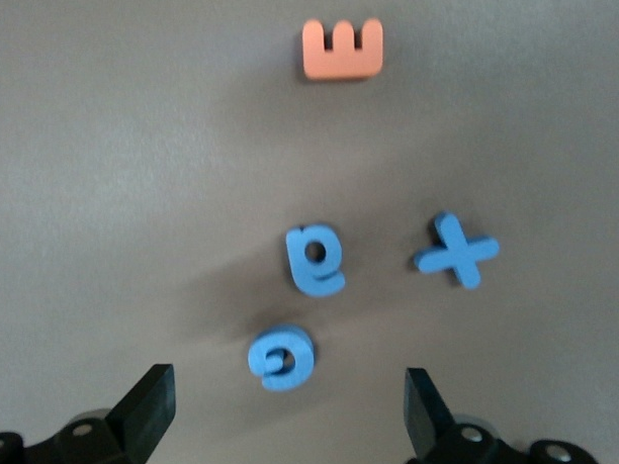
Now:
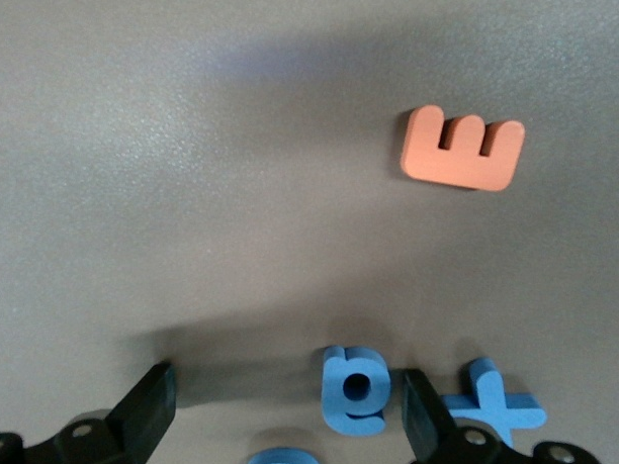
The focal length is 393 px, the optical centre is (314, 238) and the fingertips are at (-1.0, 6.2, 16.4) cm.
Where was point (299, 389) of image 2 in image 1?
[273, 270]
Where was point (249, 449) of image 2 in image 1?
[246, 333]
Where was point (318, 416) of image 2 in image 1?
[293, 288]
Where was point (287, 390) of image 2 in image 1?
[265, 274]
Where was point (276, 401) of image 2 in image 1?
[258, 285]
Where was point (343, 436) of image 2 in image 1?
[315, 298]
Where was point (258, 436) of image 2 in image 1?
[251, 320]
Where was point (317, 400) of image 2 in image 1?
[289, 275]
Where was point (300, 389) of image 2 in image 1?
[275, 270]
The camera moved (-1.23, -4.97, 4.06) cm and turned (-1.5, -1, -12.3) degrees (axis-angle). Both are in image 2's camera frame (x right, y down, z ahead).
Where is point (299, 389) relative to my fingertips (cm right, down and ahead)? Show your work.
In image 1: (273, 270)
Lens distortion: small
Corrected for the turn = (273, 270) rotated by (1.5, 1, 12.3) degrees = (275, 251)
Disparity in y = 251 − 389 = -138 px
Pixels from centre = 251 − 238 = 13 px
Depth = (focal length × move down − pixels from centre × move ahead) ÷ disparity = (393 × (-4.97) − 13 × 4.06) ÷ (-138) = (-1953.21 − 52.78) ÷ (-138) = -2005.99 ÷ (-138) = 14.5 cm
Right of the camera = (x − centre x) × depth ÷ focal length = (299 − 314) × 14.5 ÷ 393 = -0.6 cm
Down from the camera = (y − centre y) × depth ÷ focal length = (389 − 238) × 14.5 ÷ 393 = 5.6 cm
Offset = (right, down, depth) − fingertips = (-0.6, 5.6, 14.5) − (-1.0, 6.2, 16.4) = (0.4, -0.6, -1.9) cm
Would the fingertips close on that exact spot? yes
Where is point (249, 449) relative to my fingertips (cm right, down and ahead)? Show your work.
In image 1: (246, 333)
Lens distortion: small
Corrected for the turn = (246, 333) rotated by (1.5, 1, 12.3) degrees = (236, 306)
Disparity in y = 306 − 449 = -143 px
Pixels from centre = 306 − 238 = 68 px
Depth = (focal length × move down − pixels from centre × move ahead) ÷ disparity = (393 × (-4.97) − 68 × 4.06) ÷ (-143) = (-1953.21 − 276.08) ÷ (-143) = -2229.29 ÷ (-143) = 15.6 cm
Right of the camera = (x − centre x) × depth ÷ focal length = (249 − 314) × 15.6 ÷ 393 = -2.6 cm
Down from the camera = (y − centre y) × depth ÷ focal length = (449 − 238) × 15.6 ÷ 393 = 8.4 cm
Offset = (right, down, depth) − fingertips = (-2.6, 8.4, 15.6) − (-1.0, 6.2, 16.4) = (-1.6, 2.2, -0.8) cm
Would the fingertips close on that exact spot? no
